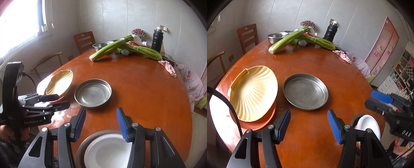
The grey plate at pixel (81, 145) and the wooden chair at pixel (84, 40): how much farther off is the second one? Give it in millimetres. 953 millimetres
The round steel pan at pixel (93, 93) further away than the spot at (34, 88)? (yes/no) no
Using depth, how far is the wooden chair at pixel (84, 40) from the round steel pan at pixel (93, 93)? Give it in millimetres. 1143 millimetres
